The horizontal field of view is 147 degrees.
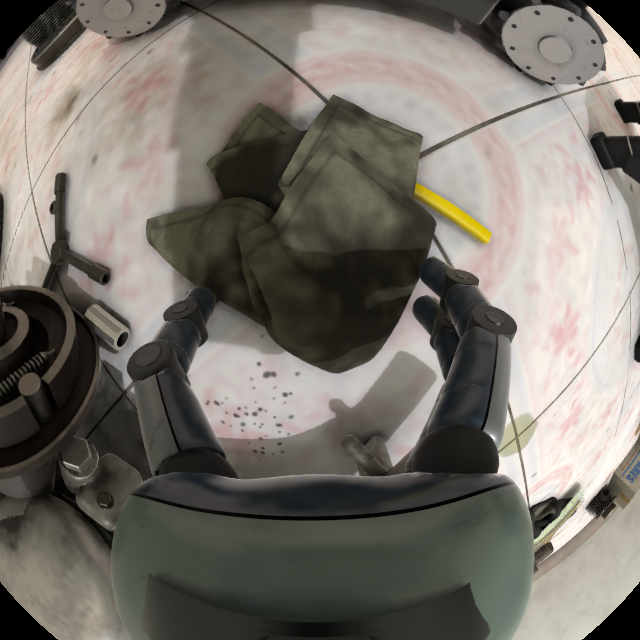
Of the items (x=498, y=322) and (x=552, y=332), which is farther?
(x=552, y=332)

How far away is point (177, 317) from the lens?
9.8 centimetres

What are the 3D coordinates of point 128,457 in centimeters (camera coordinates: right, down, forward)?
(-23.7, 17.0, 21.1)

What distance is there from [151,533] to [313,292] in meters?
0.10

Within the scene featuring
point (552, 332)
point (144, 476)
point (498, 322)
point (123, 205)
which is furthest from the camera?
point (144, 476)

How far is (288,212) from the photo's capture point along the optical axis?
12.1cm

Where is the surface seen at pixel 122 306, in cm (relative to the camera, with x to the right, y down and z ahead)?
(-16.9, -1.2, 16.7)

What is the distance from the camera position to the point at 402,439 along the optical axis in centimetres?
19.5

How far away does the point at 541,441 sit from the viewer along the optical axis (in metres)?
0.21

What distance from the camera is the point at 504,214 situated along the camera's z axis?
149 millimetres

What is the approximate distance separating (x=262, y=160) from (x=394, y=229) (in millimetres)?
89

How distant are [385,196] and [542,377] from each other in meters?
0.24

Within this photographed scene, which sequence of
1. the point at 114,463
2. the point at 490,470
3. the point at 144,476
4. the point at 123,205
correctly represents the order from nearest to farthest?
the point at 490,470
the point at 114,463
the point at 123,205
the point at 144,476

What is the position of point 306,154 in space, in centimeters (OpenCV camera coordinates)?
(-0.8, -9.4, 12.0)

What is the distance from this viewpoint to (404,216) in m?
0.12

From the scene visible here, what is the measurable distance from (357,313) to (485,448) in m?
0.09

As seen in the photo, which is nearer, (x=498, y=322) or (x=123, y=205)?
(x=498, y=322)

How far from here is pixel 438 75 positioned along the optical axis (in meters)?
0.12

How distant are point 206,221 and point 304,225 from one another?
0.06 metres

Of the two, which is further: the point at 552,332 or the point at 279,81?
the point at 552,332

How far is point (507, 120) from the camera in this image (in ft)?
0.41

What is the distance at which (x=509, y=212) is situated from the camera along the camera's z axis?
0.485 ft

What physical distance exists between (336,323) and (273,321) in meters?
0.03
